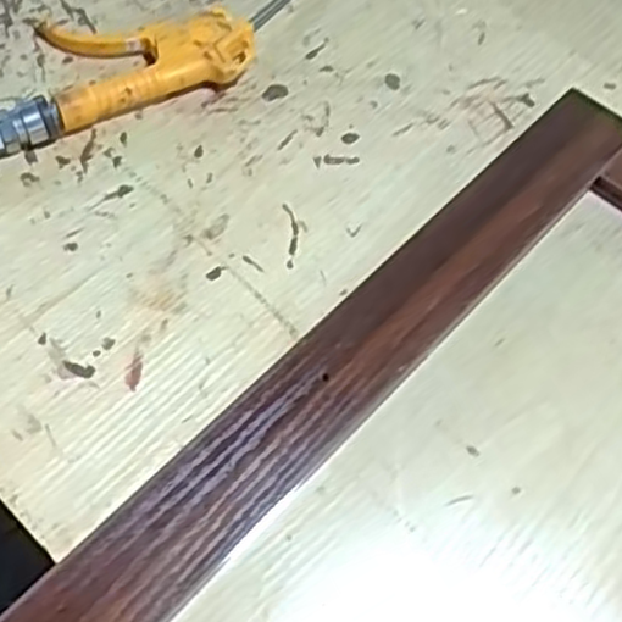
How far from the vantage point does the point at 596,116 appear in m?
0.488

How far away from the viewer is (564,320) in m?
0.437

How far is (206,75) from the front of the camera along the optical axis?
18.88 inches

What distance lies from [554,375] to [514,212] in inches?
3.38

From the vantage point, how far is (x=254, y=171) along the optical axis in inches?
18.31

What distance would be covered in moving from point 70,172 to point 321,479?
0.687 feet

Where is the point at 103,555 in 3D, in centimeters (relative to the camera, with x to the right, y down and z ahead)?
(-8.2, 9.7, 34.1)

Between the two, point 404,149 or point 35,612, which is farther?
point 404,149

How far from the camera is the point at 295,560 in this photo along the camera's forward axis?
36.4 cm

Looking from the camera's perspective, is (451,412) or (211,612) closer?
(211,612)

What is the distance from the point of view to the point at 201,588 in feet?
1.141

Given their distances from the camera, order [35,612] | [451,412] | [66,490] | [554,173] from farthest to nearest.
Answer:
[554,173] → [451,412] → [66,490] → [35,612]

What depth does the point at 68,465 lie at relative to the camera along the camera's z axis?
37.4 centimetres

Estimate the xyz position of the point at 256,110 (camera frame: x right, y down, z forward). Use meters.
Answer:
(-0.031, -0.114, 0.488)

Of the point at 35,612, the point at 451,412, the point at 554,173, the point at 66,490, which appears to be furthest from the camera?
the point at 554,173

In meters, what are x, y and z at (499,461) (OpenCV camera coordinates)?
(0.082, 0.066, 0.395)

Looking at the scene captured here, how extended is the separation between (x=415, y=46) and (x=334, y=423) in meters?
0.257

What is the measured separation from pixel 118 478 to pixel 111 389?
43 millimetres

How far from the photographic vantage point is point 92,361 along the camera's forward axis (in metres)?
0.398

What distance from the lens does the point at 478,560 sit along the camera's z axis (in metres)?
0.373

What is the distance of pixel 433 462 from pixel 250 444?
83 mm

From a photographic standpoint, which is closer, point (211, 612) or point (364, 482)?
point (211, 612)

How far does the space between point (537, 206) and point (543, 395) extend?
0.101 metres
